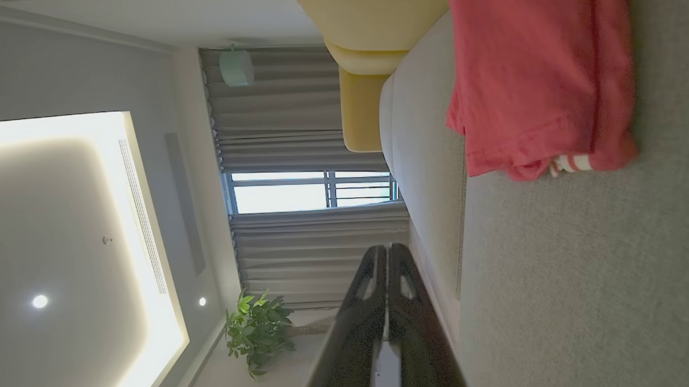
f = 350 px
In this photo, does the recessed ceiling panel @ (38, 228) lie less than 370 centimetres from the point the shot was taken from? Yes.
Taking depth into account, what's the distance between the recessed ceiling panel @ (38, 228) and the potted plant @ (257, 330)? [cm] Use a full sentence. The direct distance between the recessed ceiling panel @ (38, 228) and the potted plant @ (257, 330) works out to 200 centimetres.
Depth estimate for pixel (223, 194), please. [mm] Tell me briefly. Pixel (223, 194) lies at roughly 3918 millimetres from the camera.
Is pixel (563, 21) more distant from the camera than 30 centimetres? No.
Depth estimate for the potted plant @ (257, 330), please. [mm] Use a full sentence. From the lens, the potted plant @ (257, 330) is about 3431 millimetres away.
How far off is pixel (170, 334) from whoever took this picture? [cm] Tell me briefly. The range from the camera to pixel (170, 334) is 301 centimetres.
